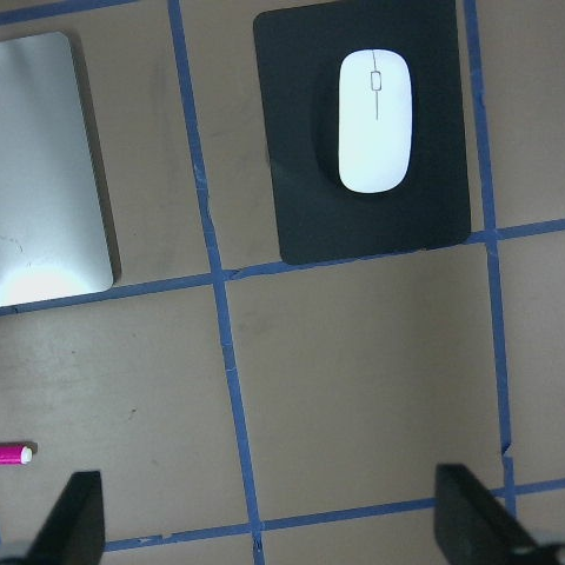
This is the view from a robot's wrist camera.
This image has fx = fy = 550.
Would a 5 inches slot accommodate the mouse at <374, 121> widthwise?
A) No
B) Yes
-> B) Yes
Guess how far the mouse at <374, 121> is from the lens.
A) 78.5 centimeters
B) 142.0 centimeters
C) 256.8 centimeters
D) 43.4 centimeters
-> D) 43.4 centimeters
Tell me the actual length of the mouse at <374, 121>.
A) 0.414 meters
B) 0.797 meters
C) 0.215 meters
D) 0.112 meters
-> D) 0.112 meters
